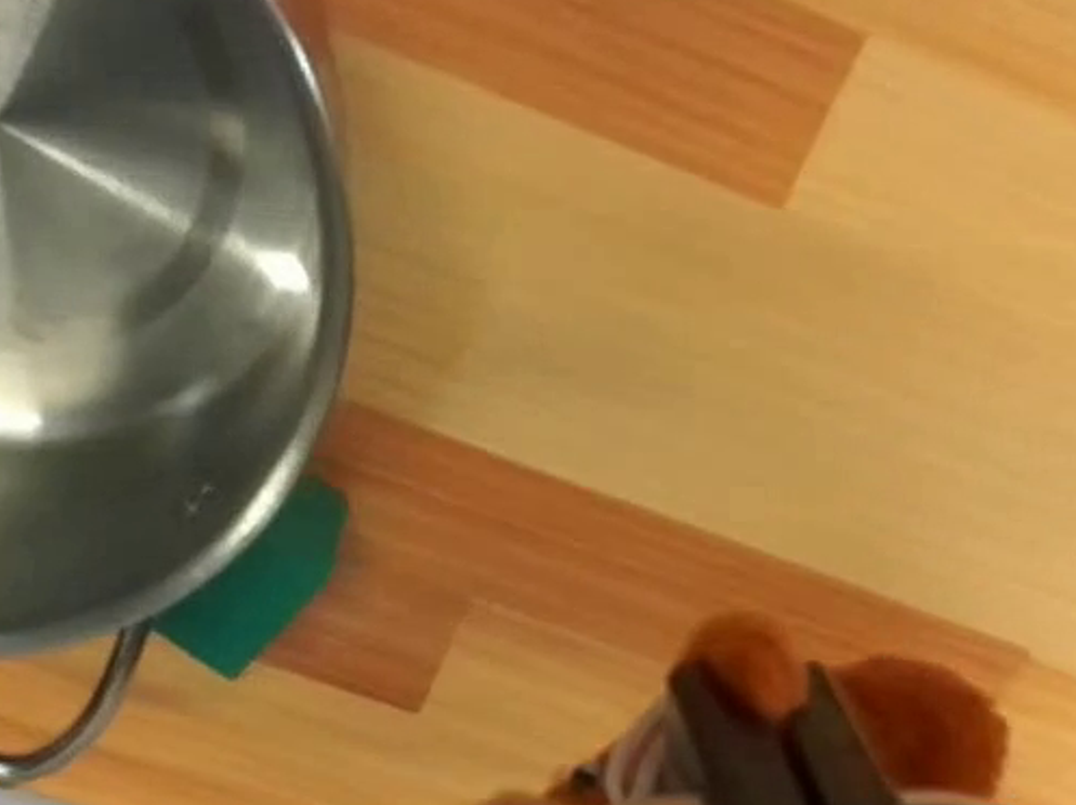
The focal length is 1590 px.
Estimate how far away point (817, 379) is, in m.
0.28
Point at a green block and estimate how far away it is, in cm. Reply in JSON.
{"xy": [228, 622], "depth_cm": 28.6}
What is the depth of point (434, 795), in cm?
33.3
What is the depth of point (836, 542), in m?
0.30
